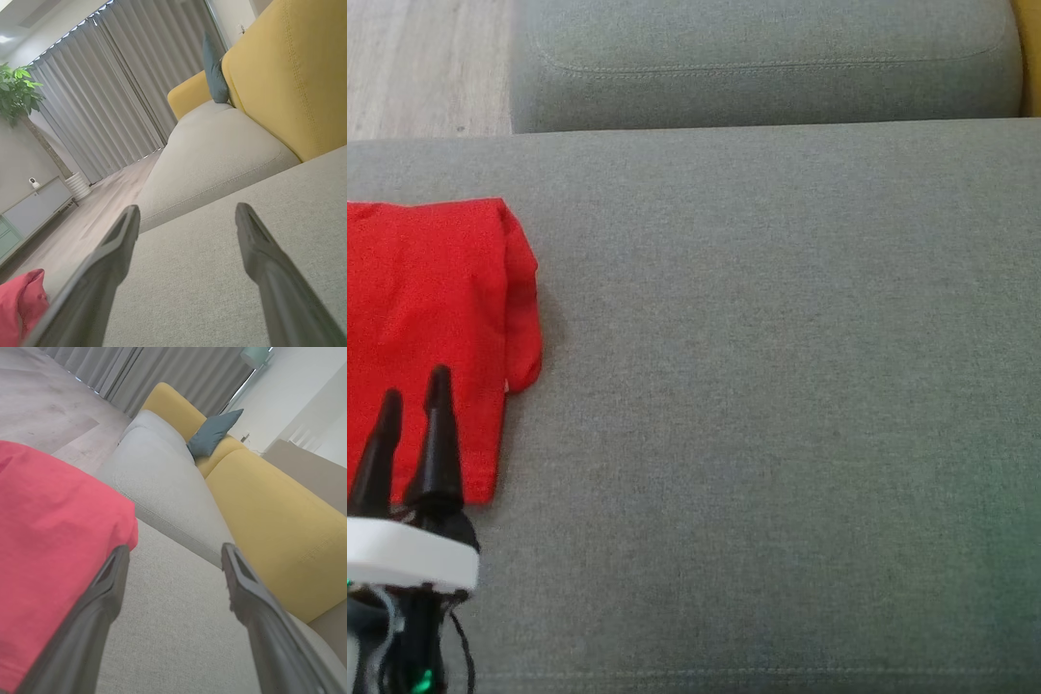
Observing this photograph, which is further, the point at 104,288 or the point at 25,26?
the point at 25,26

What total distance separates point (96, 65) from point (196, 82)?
1.803 m

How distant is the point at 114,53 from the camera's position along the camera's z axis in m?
3.605

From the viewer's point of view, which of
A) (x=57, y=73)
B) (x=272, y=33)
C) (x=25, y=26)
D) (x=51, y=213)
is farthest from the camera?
(x=57, y=73)

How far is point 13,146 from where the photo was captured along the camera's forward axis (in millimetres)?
3214

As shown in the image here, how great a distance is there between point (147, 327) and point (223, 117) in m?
1.278

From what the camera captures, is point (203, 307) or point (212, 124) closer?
point (203, 307)

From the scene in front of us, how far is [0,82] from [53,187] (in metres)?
1.455

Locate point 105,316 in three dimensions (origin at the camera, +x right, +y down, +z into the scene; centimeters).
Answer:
(-2.1, 4.3, 6.9)

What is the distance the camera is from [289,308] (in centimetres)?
5.8

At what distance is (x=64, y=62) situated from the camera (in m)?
3.756

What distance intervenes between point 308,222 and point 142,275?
9.82 inches

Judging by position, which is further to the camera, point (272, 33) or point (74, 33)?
point (74, 33)

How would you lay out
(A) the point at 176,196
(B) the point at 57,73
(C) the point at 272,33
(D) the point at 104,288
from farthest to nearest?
(B) the point at 57,73
(A) the point at 176,196
(C) the point at 272,33
(D) the point at 104,288

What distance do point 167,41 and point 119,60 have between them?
749 millimetres

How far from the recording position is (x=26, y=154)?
3.342 m

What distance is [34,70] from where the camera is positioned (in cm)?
385.6

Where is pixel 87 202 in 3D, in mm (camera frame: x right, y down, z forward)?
(-1136, 384, 3174)

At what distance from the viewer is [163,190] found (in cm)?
75.3

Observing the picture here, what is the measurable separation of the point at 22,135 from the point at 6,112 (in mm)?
376

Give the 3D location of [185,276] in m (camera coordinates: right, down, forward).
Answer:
(0.016, 0.136, 0.305)

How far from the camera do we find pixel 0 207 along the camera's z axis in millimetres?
2685

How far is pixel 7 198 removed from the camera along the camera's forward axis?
279.4 cm
